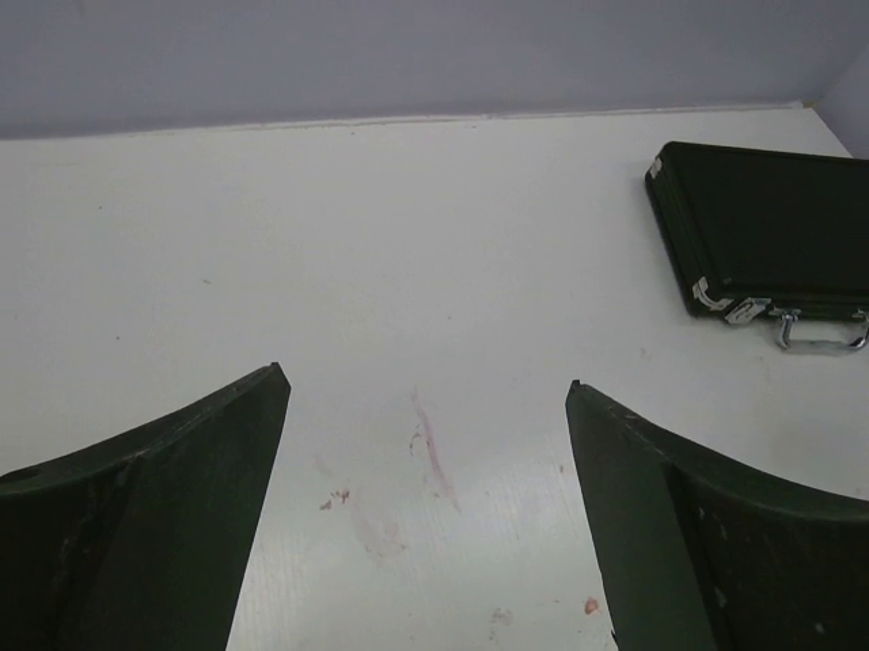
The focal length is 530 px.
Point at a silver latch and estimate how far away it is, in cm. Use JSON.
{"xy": [750, 308], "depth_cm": 53.5}
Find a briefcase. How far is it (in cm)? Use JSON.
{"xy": [765, 229], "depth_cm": 55.6}
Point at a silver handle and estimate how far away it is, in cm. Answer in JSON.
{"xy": [819, 346], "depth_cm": 56.4}
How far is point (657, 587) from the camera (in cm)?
9.2
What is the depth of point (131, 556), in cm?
7.8
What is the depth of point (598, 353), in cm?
52.2
